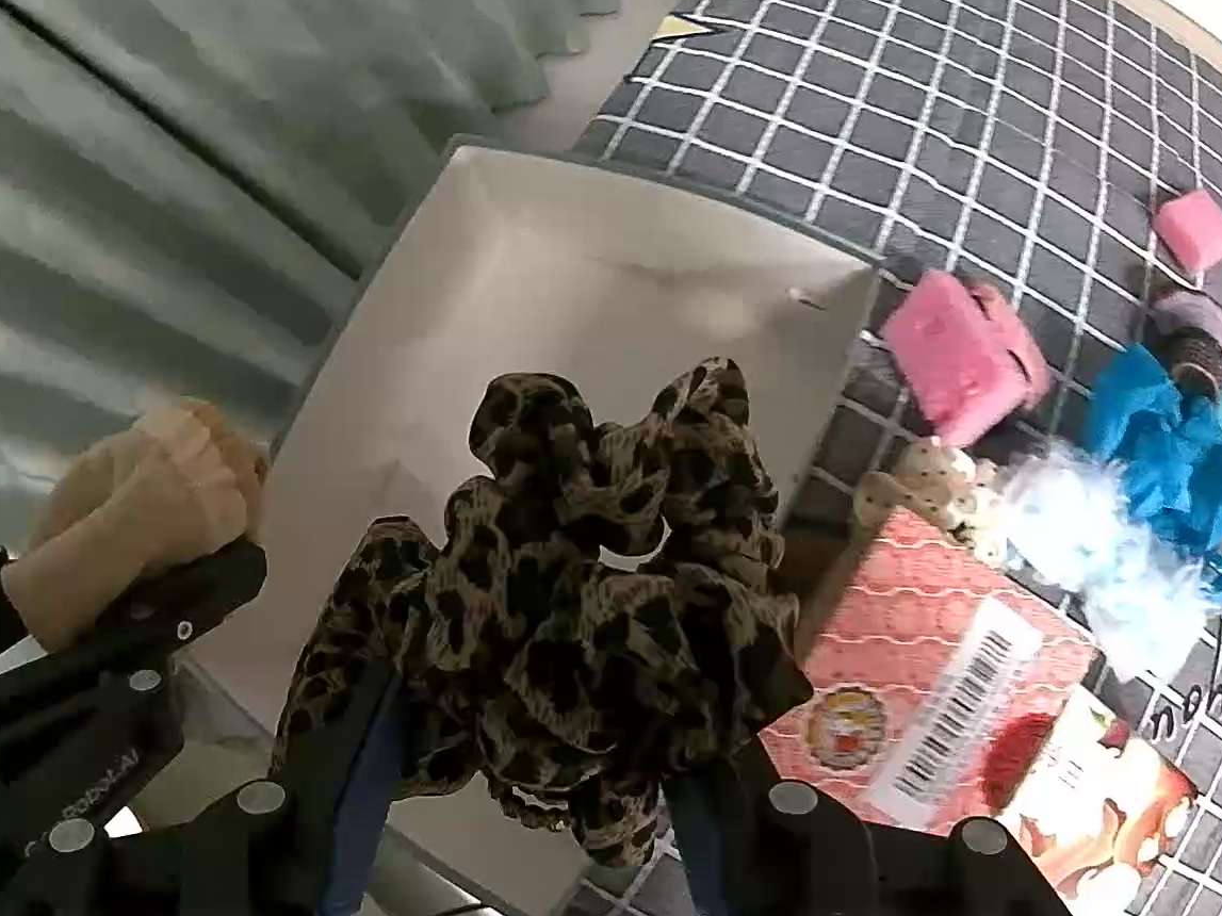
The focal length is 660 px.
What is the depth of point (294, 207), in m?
0.763
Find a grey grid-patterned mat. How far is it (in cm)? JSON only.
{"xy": [1001, 75], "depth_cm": 27.9}
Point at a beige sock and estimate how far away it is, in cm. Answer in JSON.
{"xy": [149, 490], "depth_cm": 13.2}
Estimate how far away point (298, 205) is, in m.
0.762
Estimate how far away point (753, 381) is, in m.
0.302
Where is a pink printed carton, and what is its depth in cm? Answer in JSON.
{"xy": [948, 692], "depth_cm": 13.2}
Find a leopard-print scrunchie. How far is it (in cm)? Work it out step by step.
Position in the image: (575, 586)
Edges: (445, 525), (797, 679)
Apparent span = sqrt((797 - 445)^2 + (679 - 525)^2) = 384 px
True span: about 5.4 cm
Distance from the camera = focal length * true span / apparent span = 660 * 5.4 / 384 = 9.3 cm
